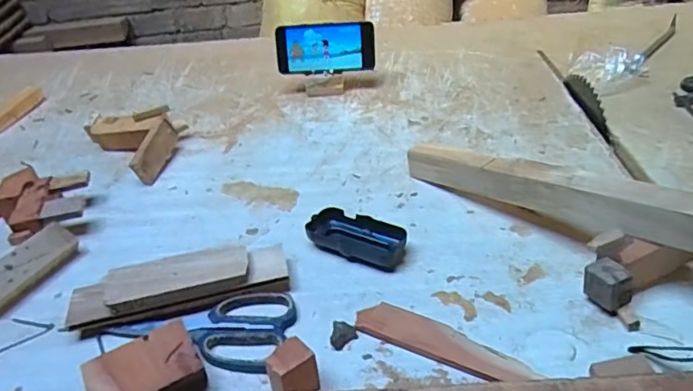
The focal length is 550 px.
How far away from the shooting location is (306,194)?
70.6 centimetres

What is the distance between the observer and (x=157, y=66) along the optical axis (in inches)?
43.35

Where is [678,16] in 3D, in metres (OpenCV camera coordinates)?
(0.642, -0.345, 1.059)

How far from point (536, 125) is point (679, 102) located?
0.226m

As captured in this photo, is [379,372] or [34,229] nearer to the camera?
[379,372]

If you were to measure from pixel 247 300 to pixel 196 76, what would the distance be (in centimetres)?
63.2

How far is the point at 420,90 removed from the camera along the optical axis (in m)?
0.937

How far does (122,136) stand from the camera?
810mm

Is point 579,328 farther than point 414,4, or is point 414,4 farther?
point 414,4

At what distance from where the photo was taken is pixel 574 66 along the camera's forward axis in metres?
0.931

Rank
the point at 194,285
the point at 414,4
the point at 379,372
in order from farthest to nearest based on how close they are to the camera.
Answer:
the point at 414,4 > the point at 194,285 > the point at 379,372

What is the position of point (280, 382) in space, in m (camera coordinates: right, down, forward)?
(-0.052, 0.147, 0.431)

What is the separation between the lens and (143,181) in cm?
74.3

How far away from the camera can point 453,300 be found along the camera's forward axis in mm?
535

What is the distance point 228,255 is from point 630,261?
38.2 cm

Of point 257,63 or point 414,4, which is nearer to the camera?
point 257,63

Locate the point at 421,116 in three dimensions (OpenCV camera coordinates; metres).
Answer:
(0.117, -0.123, 0.856)

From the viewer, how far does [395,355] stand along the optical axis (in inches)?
19.14

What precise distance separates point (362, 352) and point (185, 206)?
334 millimetres

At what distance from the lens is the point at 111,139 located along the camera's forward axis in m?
0.816

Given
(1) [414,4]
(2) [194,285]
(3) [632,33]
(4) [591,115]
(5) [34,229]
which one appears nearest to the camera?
(2) [194,285]

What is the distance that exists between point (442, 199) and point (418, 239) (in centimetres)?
8.6

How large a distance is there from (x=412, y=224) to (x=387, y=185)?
0.297ft
